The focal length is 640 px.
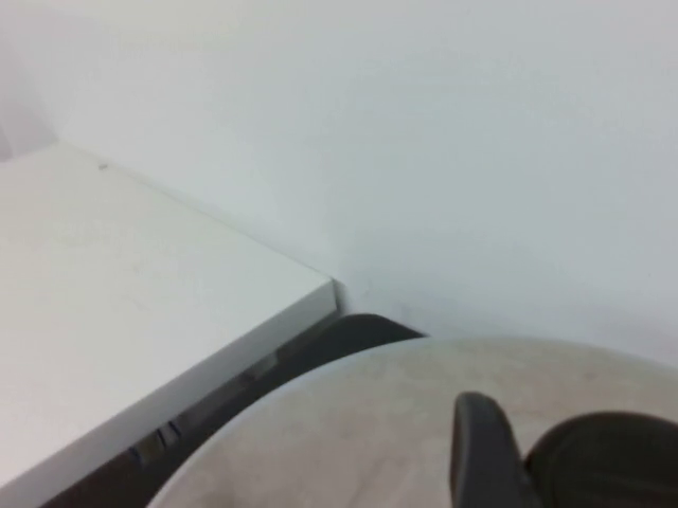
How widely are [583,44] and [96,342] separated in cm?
46.7

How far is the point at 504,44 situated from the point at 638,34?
0.256 feet

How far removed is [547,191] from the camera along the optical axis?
0.403 metres

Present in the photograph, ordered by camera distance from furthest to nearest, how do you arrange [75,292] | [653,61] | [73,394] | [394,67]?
[75,292], [73,394], [394,67], [653,61]

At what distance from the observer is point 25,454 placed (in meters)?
0.489

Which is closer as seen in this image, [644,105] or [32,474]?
[644,105]

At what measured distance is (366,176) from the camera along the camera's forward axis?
52.1cm

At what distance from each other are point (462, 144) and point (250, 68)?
0.225 meters

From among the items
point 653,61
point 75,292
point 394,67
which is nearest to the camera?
point 653,61

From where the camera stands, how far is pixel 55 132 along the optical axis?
992mm

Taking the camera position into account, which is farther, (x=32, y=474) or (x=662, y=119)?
(x=32, y=474)

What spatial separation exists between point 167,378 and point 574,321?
1.069ft

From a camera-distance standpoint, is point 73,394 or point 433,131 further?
point 73,394

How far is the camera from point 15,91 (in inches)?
40.62

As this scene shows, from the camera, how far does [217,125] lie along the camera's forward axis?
0.647 metres

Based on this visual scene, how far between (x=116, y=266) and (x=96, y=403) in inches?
8.49

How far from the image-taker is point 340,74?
488 mm

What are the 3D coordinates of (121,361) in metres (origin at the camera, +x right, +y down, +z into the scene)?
(-0.188, 0.082, 0.563)

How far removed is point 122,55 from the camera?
0.723 metres

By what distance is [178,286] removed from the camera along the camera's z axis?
0.654 m

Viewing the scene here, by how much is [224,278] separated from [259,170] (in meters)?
0.116

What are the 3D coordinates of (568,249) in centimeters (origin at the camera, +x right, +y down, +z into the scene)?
(14.8, -1.2, 41.3)

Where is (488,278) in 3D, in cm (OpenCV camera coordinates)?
(11.2, 0.8, 47.6)
